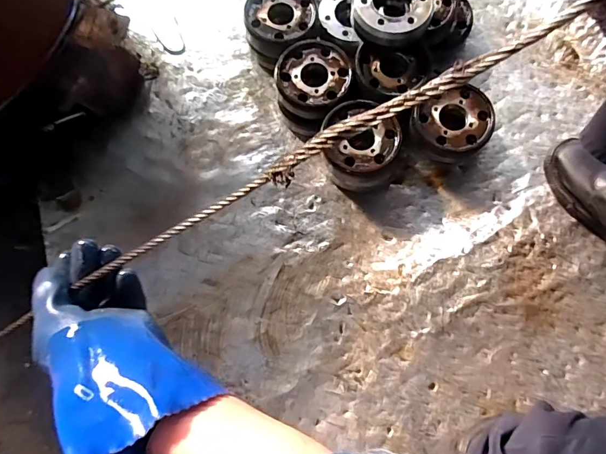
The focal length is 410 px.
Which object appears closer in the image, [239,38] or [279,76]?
[279,76]

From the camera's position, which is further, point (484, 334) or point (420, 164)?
point (420, 164)

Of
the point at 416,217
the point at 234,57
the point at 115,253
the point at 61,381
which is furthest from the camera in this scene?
the point at 234,57

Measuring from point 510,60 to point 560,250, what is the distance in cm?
33.3

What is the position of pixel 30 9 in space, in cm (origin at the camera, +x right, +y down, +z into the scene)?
(-33.8, -27.1, 51.7)

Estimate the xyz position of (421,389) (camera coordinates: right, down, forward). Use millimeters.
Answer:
(170, 231, 580)

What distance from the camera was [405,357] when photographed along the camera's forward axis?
0.590 m

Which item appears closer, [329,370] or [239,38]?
[329,370]

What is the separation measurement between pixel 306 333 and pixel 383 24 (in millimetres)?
468

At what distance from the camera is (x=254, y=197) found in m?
0.657

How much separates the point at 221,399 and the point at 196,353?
0.309 meters

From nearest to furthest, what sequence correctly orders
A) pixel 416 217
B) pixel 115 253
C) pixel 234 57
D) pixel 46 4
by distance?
pixel 115 253 → pixel 46 4 → pixel 416 217 → pixel 234 57

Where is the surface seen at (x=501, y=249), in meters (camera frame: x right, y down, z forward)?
(0.303, 0.034, 0.610)

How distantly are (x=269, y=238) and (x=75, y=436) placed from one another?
40.5cm

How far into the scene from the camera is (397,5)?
2.046 feet

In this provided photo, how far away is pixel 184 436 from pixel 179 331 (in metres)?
0.341

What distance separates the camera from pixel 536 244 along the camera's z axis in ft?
1.979

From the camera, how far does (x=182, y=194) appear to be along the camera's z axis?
0.668m

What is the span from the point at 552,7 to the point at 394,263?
51.2 cm

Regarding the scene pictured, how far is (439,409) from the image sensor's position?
0.572 metres

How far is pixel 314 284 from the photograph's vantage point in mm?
613

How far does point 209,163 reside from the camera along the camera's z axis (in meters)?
0.671

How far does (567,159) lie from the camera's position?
58.4 centimetres
